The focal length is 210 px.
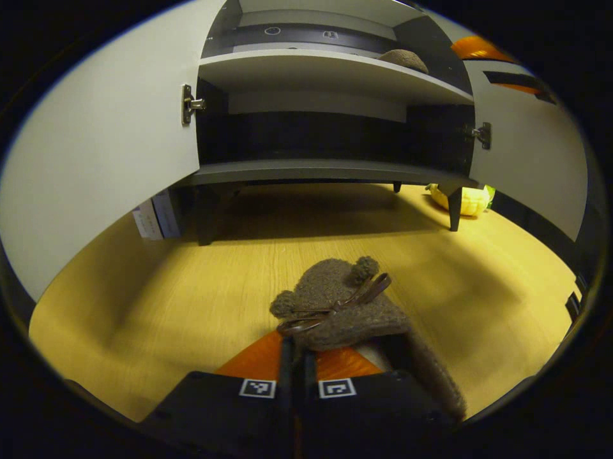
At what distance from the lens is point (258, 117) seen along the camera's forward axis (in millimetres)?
446

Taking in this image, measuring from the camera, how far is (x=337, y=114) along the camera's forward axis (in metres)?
0.464

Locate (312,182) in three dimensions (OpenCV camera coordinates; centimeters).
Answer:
(1.8, -15.8, 58.2)

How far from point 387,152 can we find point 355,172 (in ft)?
1.099

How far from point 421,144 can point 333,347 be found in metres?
0.554

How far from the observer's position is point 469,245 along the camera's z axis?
0.957 feet

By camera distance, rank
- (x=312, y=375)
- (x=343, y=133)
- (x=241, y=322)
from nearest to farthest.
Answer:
(x=312, y=375) < (x=241, y=322) < (x=343, y=133)

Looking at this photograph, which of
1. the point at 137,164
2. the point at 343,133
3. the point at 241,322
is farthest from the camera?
the point at 343,133

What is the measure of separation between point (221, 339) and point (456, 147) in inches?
20.50

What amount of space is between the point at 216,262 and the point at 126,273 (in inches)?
6.09

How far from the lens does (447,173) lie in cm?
30.6

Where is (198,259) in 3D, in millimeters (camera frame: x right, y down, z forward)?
(-149, 46, 251)

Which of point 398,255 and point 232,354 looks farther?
point 398,255

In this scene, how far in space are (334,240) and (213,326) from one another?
0.215 m

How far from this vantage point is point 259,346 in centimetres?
9.9

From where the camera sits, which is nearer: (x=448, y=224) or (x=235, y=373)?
(x=235, y=373)

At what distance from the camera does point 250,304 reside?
0.615ft

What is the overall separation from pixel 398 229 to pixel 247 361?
0.337 meters

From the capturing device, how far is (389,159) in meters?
0.370

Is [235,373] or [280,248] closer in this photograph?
[235,373]

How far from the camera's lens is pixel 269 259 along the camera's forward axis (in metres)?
0.257

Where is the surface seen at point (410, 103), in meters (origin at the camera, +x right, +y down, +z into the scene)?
(0.292, -0.395, 0.406)

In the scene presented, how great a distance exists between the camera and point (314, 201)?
452 millimetres
